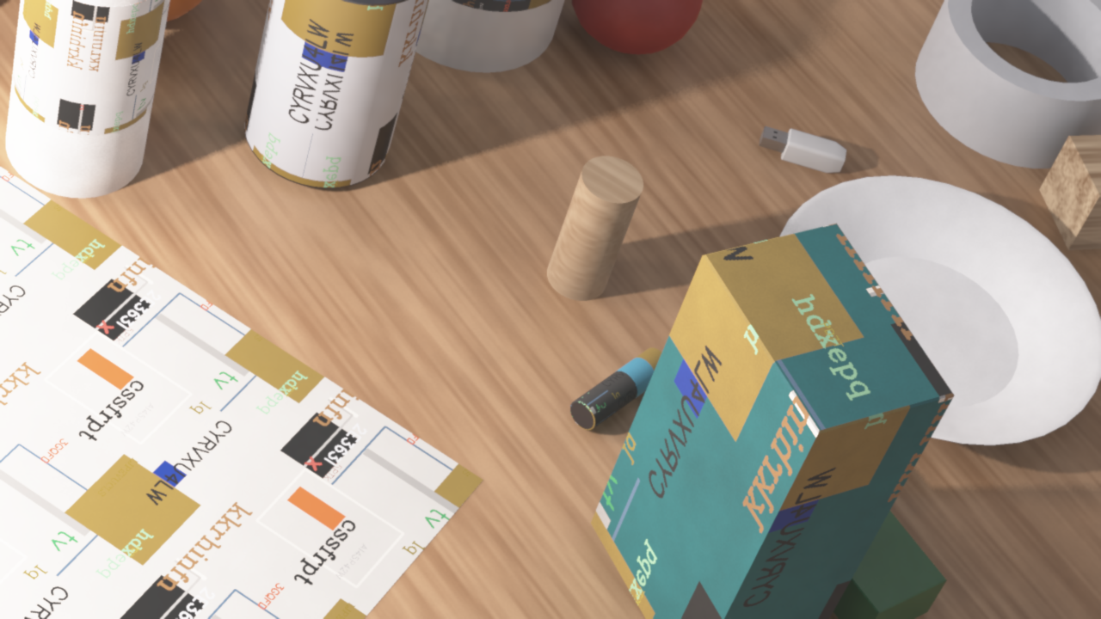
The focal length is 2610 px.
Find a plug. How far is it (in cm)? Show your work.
Position in the image: (804, 149)
Endpoints: (760, 136), (844, 161)
Size in pixels = sqrt((844 - 760)^2 + (161 - 136)^2) = 88 px
Real size ≈ 4.1 cm
Distance from the camera = focal length * real size / size in pixels = 2610 * 4.1 / 88 = 121.6 cm
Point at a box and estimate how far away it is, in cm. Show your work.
Position in the image: (769, 436)
Endpoints: (650, 383), (901, 488)
Size in pixels = sqrt((901 - 650)^2 + (488 - 383)^2) = 272 px
Real size ≈ 10.5 cm
Distance from the camera = focal length * real size / size in pixels = 2610 * 10.5 / 272 = 100.8 cm
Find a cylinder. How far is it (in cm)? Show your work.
Position in the image: (594, 228)
Endpoints: (565, 217), (623, 239)
Size in pixels = sqrt((623 - 565)^2 + (239 - 217)^2) = 62 px
Real size ≈ 2.6 cm
Distance from the camera = focal length * real size / size in pixels = 2610 * 2.6 / 62 = 109.5 cm
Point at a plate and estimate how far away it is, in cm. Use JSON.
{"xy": [974, 301], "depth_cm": 120.8}
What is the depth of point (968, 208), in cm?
122.6
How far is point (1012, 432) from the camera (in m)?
1.139
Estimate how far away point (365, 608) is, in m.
1.025
